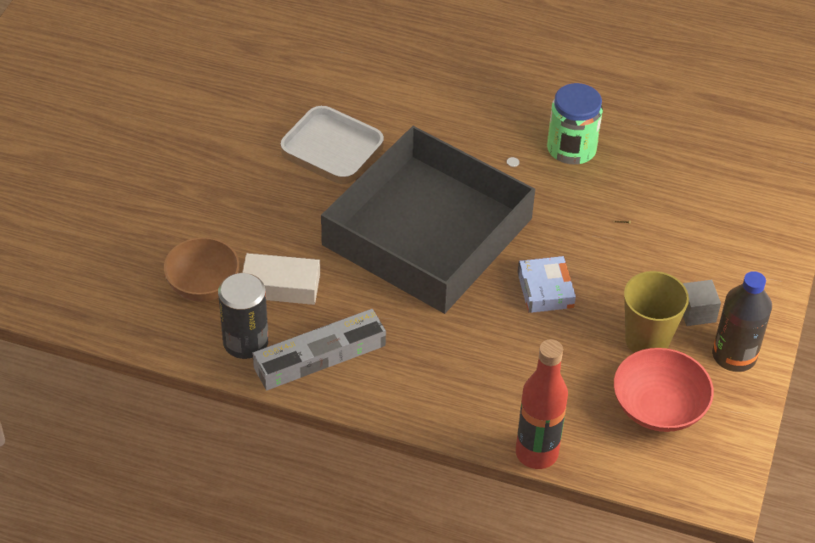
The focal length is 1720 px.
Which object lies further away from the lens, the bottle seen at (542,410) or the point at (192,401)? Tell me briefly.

The point at (192,401), I'd say.

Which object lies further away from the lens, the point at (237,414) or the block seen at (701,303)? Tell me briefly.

The point at (237,414), I'd say.

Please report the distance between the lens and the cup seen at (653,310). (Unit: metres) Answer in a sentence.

I'd estimate 2.51 m.

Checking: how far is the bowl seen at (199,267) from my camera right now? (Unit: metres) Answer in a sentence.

I'd say 2.58 m.

